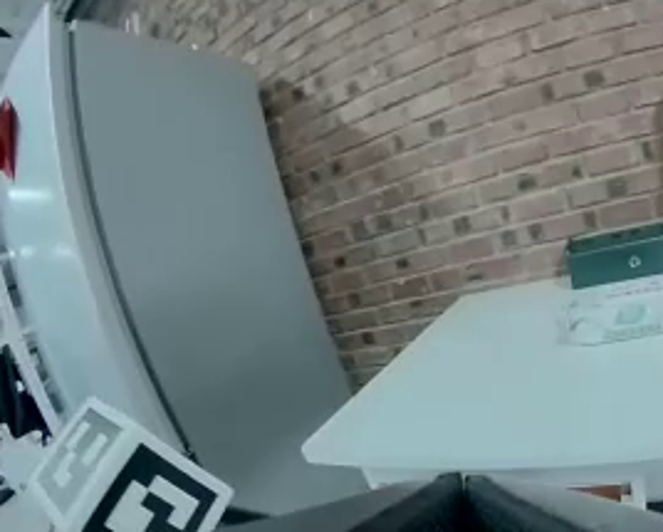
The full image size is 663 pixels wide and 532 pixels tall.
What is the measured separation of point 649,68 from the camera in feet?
1.818

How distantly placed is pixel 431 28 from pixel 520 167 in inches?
16.37

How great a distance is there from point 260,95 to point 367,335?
80.9 cm

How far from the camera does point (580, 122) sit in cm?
66.8

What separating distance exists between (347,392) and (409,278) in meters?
0.408

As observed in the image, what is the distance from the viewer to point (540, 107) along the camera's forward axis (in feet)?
2.341

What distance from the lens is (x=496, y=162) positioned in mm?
799

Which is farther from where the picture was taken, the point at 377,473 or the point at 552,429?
the point at 377,473

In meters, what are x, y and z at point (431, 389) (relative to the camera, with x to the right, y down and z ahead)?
(0.123, 0.161, 0.456)

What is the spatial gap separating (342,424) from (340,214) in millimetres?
714

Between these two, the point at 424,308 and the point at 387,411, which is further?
the point at 424,308

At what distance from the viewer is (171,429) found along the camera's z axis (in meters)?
0.694

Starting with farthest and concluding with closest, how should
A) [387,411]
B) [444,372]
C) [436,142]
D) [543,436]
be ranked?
1. [436,142]
2. [444,372]
3. [387,411]
4. [543,436]

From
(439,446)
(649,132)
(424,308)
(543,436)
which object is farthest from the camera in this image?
(424,308)

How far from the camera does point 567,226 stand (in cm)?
72.9

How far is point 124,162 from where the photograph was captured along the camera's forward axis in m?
0.739

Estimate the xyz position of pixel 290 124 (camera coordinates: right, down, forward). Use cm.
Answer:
(-13.3, -41.4, 111.9)

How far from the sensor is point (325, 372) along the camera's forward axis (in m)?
1.071

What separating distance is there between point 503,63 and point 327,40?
500 mm

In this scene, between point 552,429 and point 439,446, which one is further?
point 439,446

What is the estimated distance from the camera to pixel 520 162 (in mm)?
765

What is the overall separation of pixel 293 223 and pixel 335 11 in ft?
2.053

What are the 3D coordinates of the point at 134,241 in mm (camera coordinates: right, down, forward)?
(-378, -48, 730)
